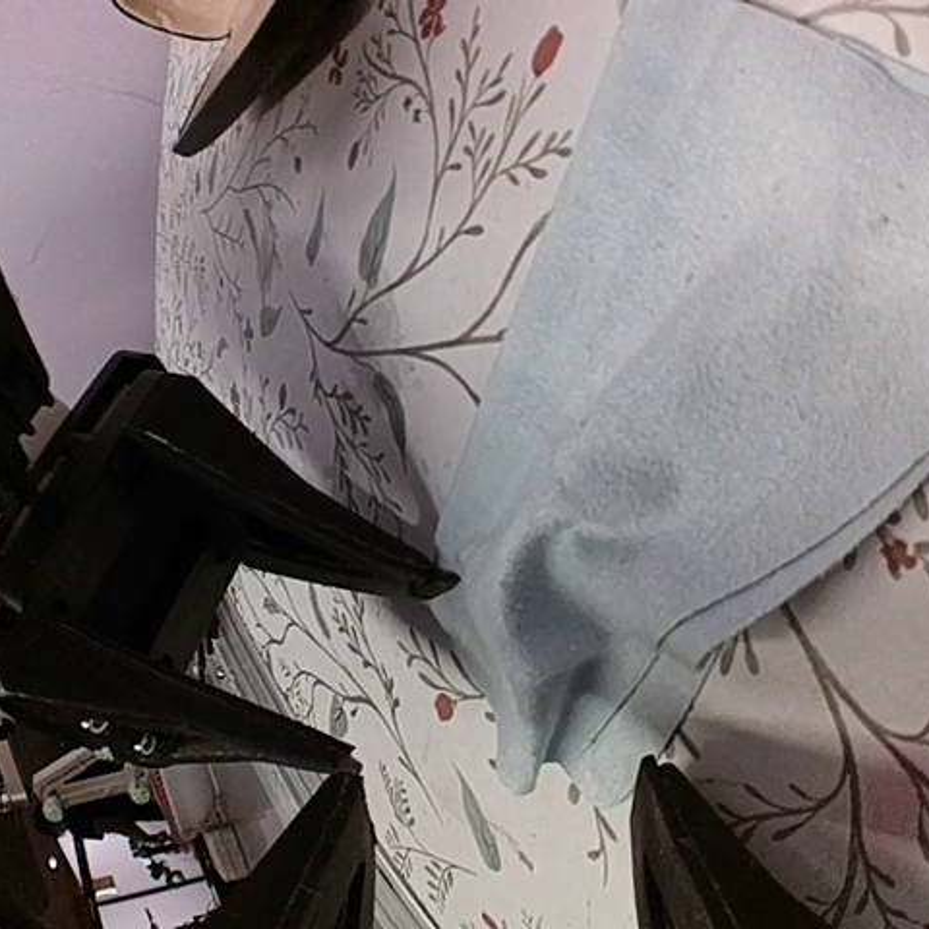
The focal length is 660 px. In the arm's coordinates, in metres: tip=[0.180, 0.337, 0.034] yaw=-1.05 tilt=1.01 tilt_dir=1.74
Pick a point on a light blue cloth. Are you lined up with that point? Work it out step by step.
Light blue cloth: at (802, 262)
Going straight down, the gripper lands at: (614, 747)
Error right in the image: about 0.030 m
Error up in the image: about 0.077 m
Image right, in the arm's axes = (cos(yaw), sin(yaw)) = (cos(-1.05), sin(-1.05)) = (0.498, -0.867)
Image up, in the arm's axes = (-sin(yaw), cos(yaw)) = (0.867, 0.498)
Move = error right * image right + error up * image up = 0.030 * (0.498, -0.867) + 0.077 * (0.867, 0.498) = (0.082, 0.012) m
Target = tip + move = (0.180, 0.337) + (0.082, 0.012) = (0.262, 0.349) m
Length of the move = sqrt(0.082^2 + 0.012^2) = 0.083 m
Lined up (within 0.02 m)? 0.083 >= 0.02, so no
